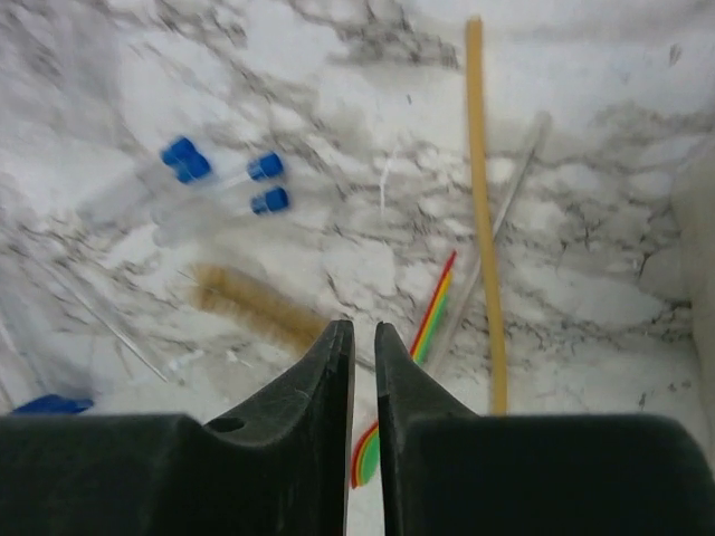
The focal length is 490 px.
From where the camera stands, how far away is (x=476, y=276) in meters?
0.260

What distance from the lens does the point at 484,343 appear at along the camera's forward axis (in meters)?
0.263

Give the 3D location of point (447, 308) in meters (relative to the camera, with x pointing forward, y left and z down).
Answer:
(0.265, -0.050, 0.022)

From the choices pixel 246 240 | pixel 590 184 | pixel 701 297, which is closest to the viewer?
pixel 701 297

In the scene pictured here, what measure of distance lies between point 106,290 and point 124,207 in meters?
0.054

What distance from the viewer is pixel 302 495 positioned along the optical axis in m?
0.064

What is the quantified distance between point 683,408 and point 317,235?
0.217 metres

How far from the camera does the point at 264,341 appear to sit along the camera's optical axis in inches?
11.42

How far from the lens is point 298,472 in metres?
0.062

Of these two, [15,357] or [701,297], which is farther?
[15,357]

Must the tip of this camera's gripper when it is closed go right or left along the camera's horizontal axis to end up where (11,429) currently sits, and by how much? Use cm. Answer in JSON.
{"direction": "left", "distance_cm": 2.6}

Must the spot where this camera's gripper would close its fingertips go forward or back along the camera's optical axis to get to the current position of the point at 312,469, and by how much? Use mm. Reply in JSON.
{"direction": "back", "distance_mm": 77}

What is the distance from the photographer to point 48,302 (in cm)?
31.9

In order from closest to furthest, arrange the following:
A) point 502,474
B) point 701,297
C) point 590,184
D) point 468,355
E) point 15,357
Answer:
point 502,474
point 701,297
point 590,184
point 468,355
point 15,357

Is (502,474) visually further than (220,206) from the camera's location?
No

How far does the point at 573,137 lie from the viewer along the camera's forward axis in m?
0.243

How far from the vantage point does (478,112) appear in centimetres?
25.0

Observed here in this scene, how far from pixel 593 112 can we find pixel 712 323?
0.379 feet

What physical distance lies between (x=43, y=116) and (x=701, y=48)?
37.1 cm

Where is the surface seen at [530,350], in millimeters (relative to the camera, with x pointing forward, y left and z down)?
(258, -94, 45)

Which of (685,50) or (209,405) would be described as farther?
(209,405)

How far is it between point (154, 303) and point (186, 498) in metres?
0.288

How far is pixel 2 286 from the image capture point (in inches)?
12.80

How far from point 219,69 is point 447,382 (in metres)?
0.219

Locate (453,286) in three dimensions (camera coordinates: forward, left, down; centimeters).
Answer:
(26.4, -5.3, 1.0)

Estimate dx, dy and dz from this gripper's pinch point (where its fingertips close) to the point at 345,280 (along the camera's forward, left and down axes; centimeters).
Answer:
(12.7, 0.9, -1.2)

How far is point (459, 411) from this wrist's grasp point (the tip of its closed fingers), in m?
0.070
